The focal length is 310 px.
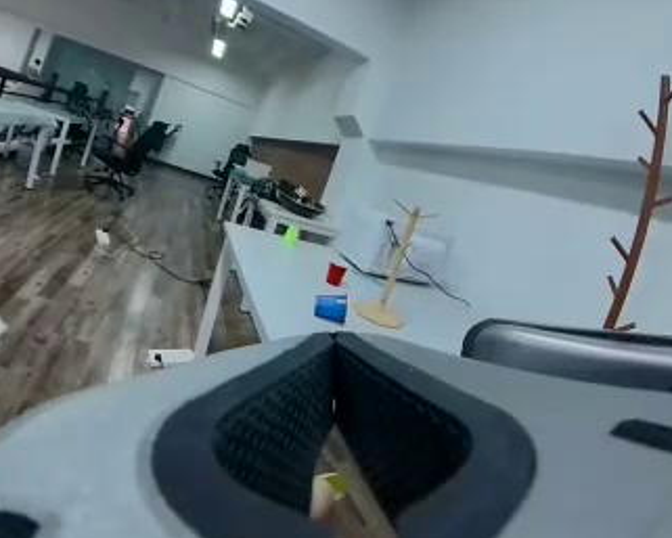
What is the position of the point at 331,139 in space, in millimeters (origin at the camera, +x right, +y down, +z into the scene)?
(-41, -1336, 3075)

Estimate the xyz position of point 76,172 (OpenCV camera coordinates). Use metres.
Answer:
(-3.487, -1.079, 3.364)

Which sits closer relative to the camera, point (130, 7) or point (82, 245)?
point (82, 245)

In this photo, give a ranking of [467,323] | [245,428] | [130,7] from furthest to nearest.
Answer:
1. [130,7]
2. [467,323]
3. [245,428]

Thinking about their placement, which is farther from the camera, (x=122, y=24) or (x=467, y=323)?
(x=122, y=24)

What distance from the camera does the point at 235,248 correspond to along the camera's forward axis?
1.053 m

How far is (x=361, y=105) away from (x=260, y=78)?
3.492 metres

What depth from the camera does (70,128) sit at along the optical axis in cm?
341.7

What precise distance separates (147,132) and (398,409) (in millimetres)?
4395

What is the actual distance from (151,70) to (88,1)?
5.336ft

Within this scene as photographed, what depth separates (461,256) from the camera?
1632 mm

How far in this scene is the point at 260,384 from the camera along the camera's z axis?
85 mm

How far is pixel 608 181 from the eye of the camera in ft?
3.288

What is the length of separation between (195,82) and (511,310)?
5.330 meters

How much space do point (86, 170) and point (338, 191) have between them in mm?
3744

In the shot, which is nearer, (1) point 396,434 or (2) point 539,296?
(1) point 396,434

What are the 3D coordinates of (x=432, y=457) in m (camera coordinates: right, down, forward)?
(0.024, 0.049, 0.078)

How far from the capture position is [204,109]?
462.8 centimetres

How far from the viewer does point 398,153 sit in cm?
221.8

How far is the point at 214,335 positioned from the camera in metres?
1.806

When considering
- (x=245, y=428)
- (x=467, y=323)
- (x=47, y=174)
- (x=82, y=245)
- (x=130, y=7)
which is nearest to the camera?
(x=245, y=428)

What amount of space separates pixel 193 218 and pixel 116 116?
2.493 meters

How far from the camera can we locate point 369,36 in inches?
81.94
